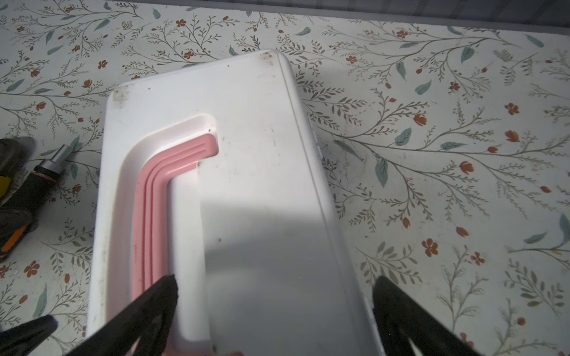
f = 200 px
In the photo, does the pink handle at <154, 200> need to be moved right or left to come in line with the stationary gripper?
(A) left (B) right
B
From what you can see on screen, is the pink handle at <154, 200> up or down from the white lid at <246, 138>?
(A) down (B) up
A
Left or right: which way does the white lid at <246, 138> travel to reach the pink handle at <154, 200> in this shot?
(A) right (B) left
B
